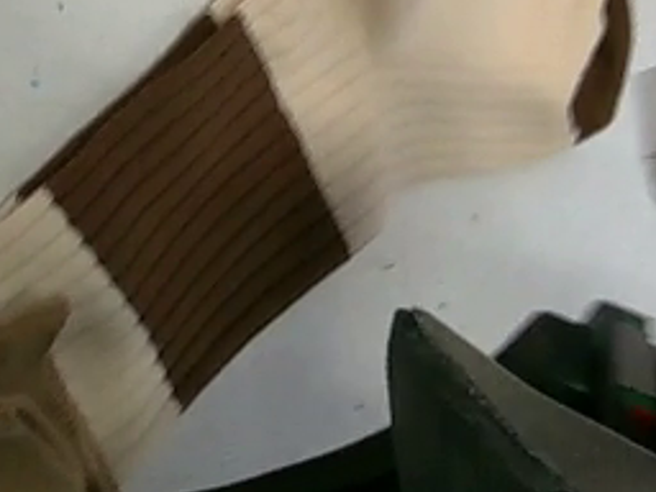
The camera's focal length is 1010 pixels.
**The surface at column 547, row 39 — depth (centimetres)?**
~32.5 centimetres

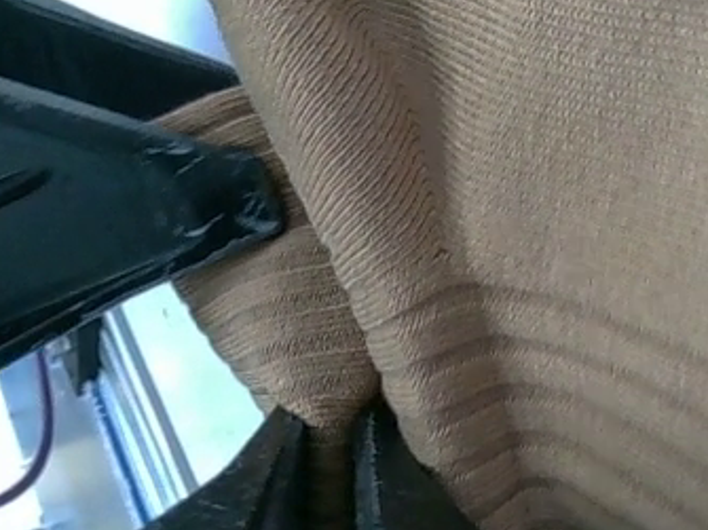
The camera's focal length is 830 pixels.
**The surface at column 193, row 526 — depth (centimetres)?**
~8.7 centimetres

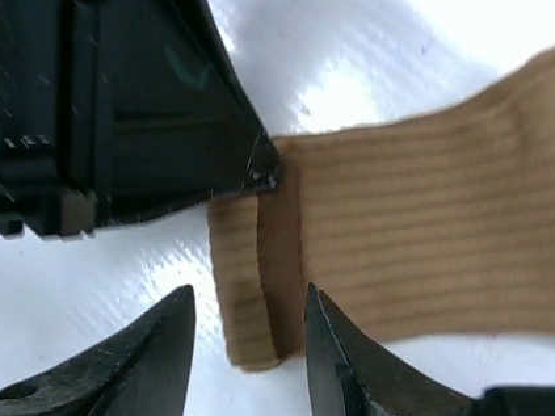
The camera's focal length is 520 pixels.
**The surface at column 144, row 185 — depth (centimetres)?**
~14.0 centimetres

